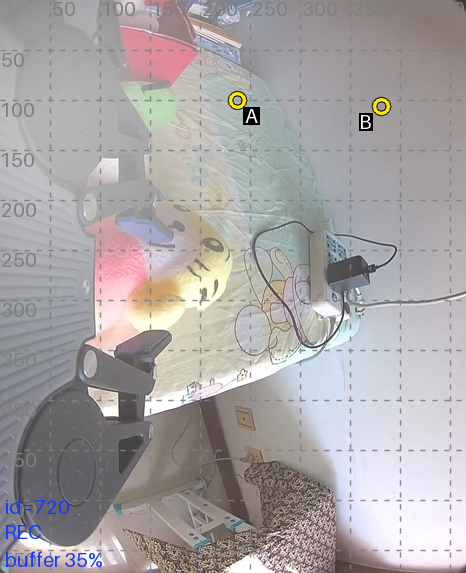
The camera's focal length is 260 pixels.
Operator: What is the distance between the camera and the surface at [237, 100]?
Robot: ~19.5 inches.
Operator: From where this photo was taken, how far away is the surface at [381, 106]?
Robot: ~17.1 inches.
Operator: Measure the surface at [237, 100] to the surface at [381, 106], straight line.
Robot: ~13.2 inches.
